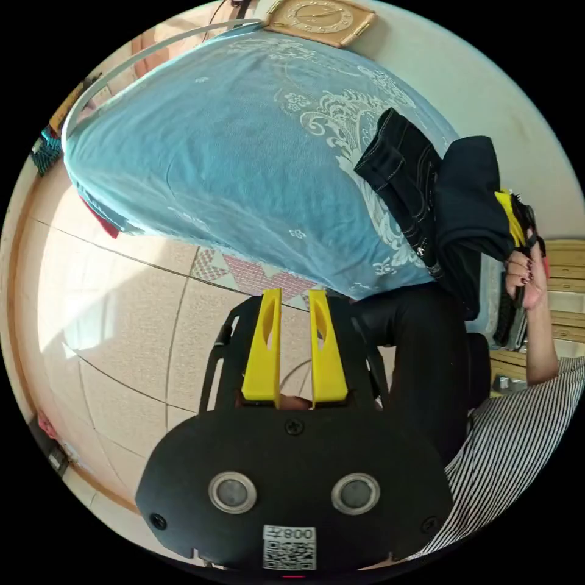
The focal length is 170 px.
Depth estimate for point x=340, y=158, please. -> Roughly 9.6 inches
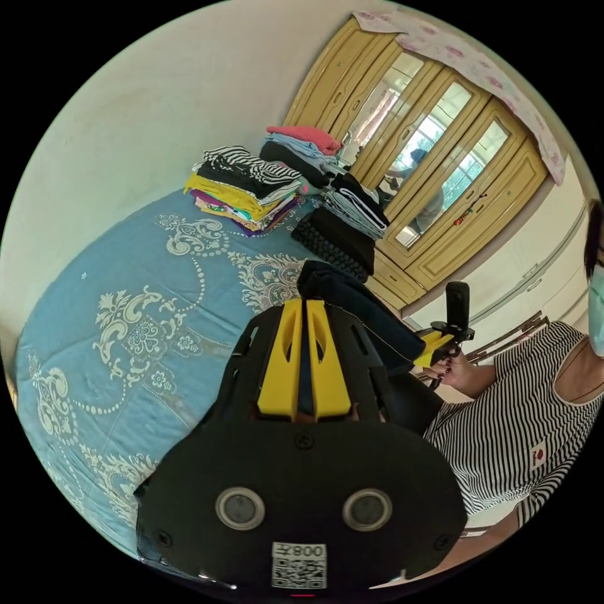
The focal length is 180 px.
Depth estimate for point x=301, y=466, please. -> Roughly 1.6 inches
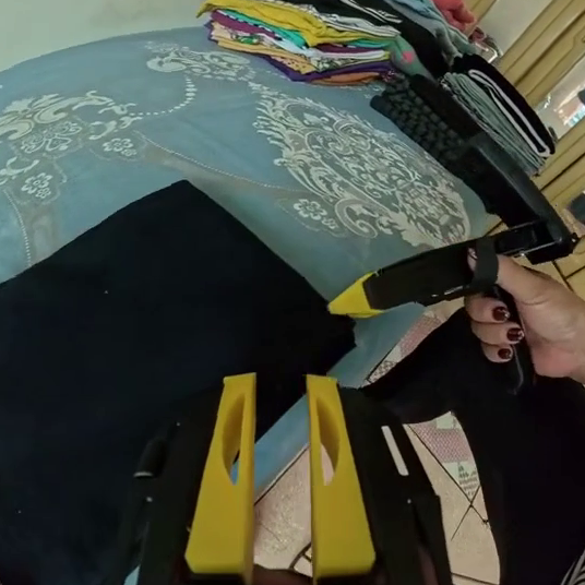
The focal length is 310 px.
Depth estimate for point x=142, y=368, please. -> Roughly 10.6 inches
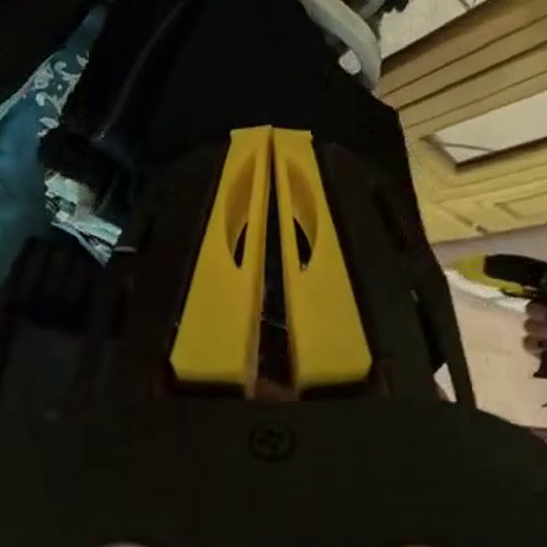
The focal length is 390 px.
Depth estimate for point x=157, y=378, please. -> Roughly 2.7 inches
